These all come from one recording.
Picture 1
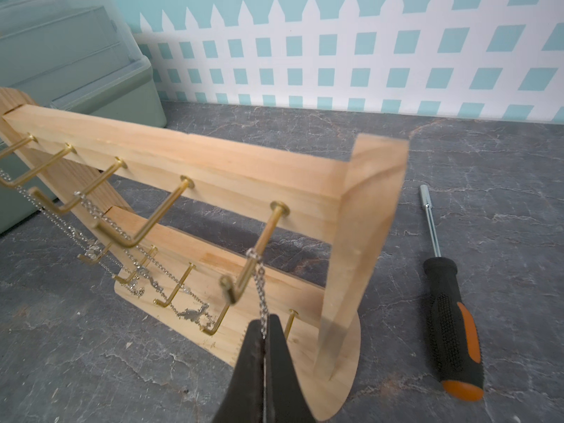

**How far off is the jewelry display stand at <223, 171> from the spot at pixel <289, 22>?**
443 mm

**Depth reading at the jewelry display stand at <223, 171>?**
79 mm

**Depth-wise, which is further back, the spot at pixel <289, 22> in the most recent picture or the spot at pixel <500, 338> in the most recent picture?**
The spot at pixel <289, 22> in the most recent picture

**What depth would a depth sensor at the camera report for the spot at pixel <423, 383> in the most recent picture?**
193 mm

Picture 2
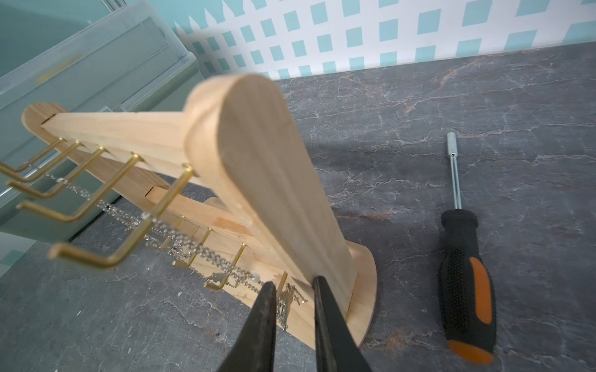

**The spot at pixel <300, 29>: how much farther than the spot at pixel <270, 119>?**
364 mm

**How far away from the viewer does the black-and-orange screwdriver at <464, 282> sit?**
143 mm

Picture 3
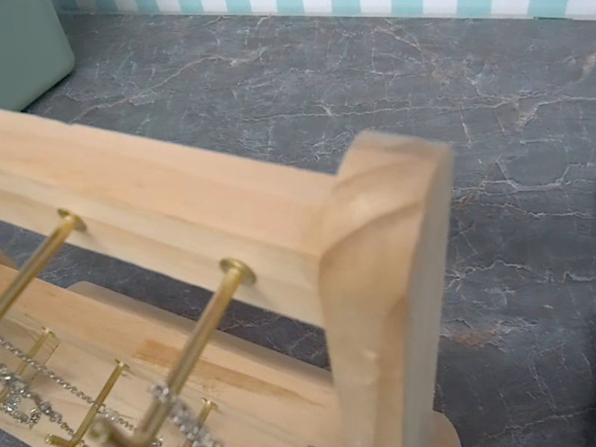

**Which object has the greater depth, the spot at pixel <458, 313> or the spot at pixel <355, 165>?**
The spot at pixel <458, 313>

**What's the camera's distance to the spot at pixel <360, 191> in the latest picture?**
63 mm

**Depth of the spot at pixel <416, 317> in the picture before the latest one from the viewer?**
164 mm

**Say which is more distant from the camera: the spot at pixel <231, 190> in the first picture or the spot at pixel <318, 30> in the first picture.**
The spot at pixel <318, 30> in the first picture

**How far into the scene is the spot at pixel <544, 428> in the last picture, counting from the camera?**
225 mm

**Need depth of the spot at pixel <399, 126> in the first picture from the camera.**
400 mm

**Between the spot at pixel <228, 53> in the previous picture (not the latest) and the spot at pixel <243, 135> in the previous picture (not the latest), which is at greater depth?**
The spot at pixel <228, 53> in the previous picture (not the latest)

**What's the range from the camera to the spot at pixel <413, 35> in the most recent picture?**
433 mm

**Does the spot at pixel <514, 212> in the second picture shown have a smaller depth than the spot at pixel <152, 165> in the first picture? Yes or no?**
No

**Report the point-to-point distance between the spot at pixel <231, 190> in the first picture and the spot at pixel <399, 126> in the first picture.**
397 mm

